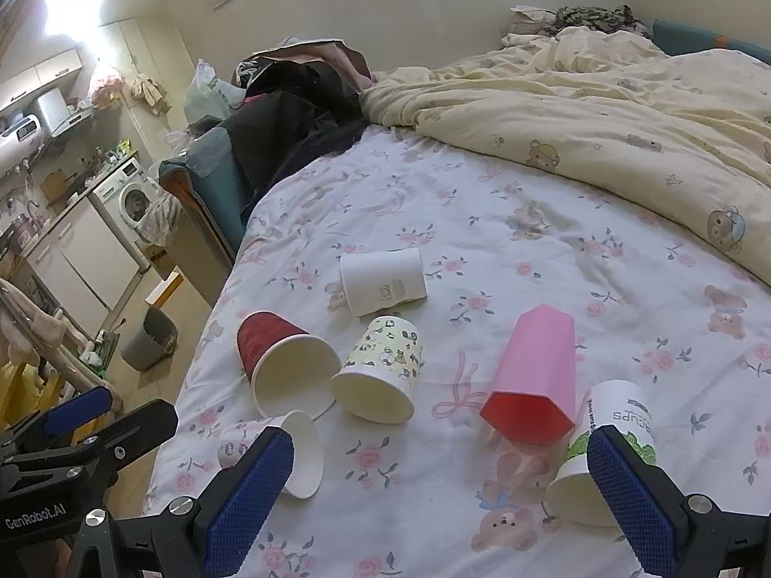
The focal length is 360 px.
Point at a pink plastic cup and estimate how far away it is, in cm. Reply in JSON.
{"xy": [530, 401], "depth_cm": 22.4}
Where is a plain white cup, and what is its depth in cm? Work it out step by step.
Position in the image: (384, 280)
Edges: (343, 287), (423, 274)
Apparent span = sqrt((423 - 343)^2 + (287 - 274)^2) = 81 px
Real span: about 8.1 cm
Depth = focal length * real span / apparent span = 360 * 8.1 / 81 = 36.0 cm
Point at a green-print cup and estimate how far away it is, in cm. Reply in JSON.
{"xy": [614, 401], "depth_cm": 21.0}
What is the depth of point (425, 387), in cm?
31.7
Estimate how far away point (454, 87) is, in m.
0.700
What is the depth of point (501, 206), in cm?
47.8
